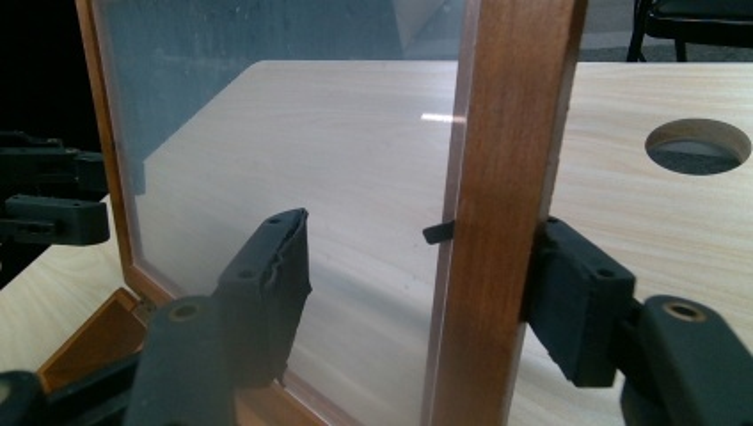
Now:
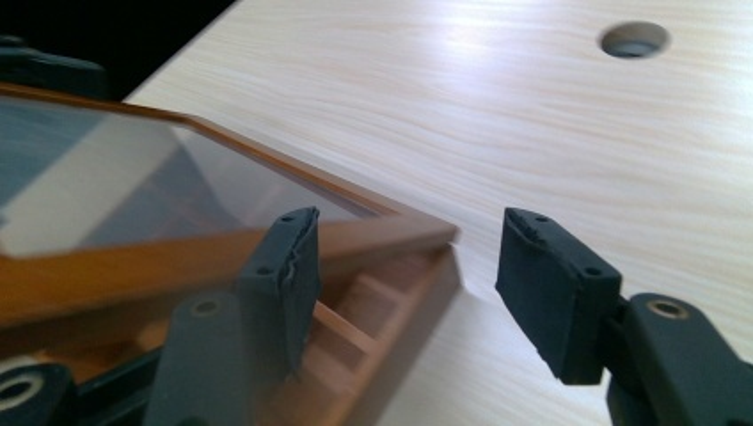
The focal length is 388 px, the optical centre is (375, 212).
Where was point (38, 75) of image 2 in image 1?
moved
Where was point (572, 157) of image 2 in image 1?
hidden
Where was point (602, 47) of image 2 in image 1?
[651, 153]
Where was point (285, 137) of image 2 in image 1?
hidden
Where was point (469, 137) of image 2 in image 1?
hidden
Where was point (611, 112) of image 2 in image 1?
[690, 265]
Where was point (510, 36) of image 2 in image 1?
hidden
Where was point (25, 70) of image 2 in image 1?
moved
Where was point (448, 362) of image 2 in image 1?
out of view
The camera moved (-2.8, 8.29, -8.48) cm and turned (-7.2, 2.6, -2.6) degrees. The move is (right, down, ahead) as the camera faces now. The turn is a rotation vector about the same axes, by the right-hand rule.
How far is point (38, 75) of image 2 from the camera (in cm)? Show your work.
Same point in image 1: it moved, so can't triangulate
Depth by eye ≈ 26.1 cm
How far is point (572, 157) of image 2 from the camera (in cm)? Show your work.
Same point in image 1: hidden, so can't triangulate
Depth by eye ≈ 27.4 cm
